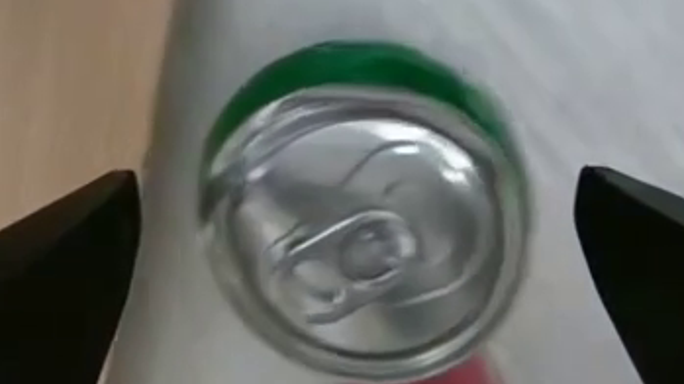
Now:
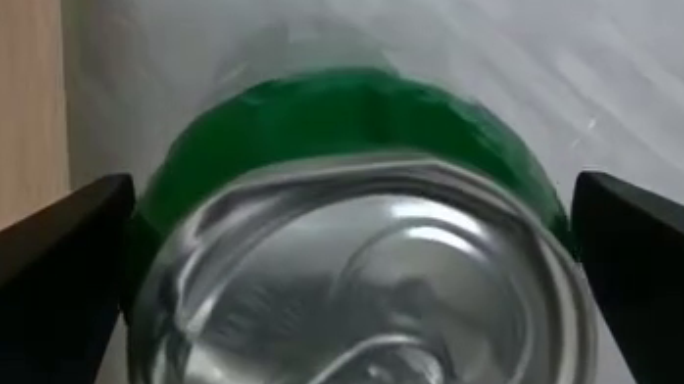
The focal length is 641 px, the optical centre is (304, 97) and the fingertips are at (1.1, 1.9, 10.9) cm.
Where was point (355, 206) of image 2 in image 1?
[373, 124]
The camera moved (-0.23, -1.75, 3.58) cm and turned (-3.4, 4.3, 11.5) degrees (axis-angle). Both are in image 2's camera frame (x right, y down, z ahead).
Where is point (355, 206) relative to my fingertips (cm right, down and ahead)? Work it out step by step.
In image 1: (373, 124)
Lens distortion: small
With the camera's turn undone = (373, 124) rotated by (3.4, -4.3, -11.5) degrees = (325, 77)
Disparity in y = 77 - 206 = -129 px
Pixels from centre = 77 - 97 = -20 px
Depth = (focal length * move down - pixels from centre * move ahead) / disparity = (641 * (-1.75) - (-20) * 3.58) / (-129) = (-1121.75 - (-71.6)) / (-129) = -1050.15 / (-129) = 8.1 cm
Right of the camera = (x - centre x) * depth / focal length = (355 - 304) * 8.1 / 641 = 0.6 cm
Down from the camera = (y - centre y) * depth / focal length = (206 - 97) * 8.1 / 641 = 1.4 cm
From the fingertips = (right, down, depth) - fingertips = (0.6, 1.4, 8.1) - (1.1, 1.9, 10.9) = (-0.5, -0.5, -2.8) cm
Is that point where the fingertips would close? maybe
